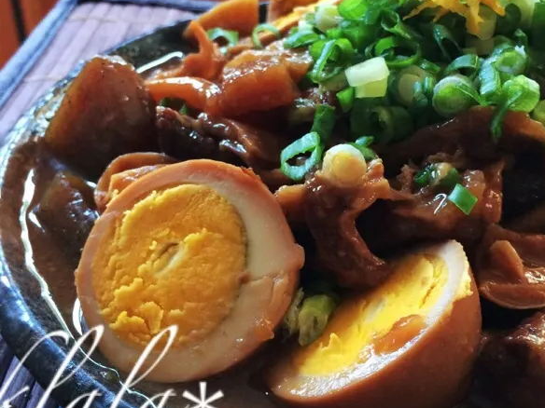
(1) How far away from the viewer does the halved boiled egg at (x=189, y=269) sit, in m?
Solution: 0.218 metres
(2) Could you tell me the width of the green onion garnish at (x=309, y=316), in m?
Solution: 0.008 metres
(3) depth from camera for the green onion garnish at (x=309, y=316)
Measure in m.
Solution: 0.224 metres
